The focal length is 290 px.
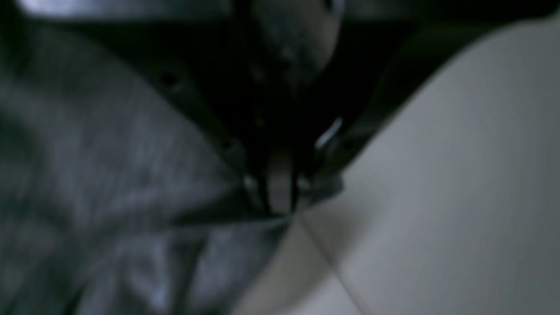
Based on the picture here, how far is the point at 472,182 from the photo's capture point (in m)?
0.156

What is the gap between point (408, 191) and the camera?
0.514 feet

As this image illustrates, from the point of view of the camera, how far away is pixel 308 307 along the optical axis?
0.173 metres

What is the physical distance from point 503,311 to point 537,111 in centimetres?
11.5

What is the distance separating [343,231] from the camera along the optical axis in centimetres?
16.3

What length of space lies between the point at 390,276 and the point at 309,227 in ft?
0.177

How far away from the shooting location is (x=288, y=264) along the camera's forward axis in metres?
0.167

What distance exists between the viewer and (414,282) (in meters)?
0.168

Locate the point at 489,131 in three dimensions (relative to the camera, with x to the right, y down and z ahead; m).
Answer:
(0.106, -0.013, 0.150)

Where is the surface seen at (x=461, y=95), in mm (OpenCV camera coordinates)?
(90, -31, 146)

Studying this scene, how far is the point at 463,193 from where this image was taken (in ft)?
0.514

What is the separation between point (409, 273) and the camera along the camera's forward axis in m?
0.167

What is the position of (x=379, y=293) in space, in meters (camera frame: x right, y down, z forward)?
(0.057, 0.078, 0.170)

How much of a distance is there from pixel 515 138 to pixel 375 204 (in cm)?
7.6

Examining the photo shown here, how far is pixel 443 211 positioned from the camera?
0.159 metres

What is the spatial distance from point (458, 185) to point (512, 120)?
0.041m

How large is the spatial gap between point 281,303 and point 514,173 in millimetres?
144

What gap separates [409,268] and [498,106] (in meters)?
0.097
